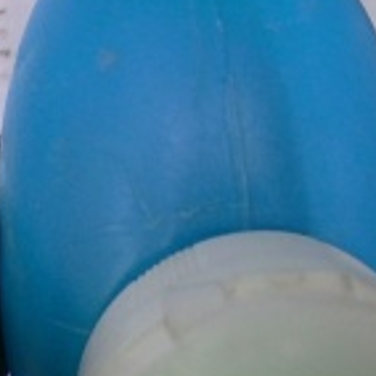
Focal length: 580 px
Q: Say the depth of the cap seen at x=284, y=369.
A: 5.3 cm
Q: distance from camera to the spot at pixel x=104, y=136?
A: 7.8 cm
Q: Estimate the camera's range to the spot at pixel x=155, y=353.
A: 5.5 cm
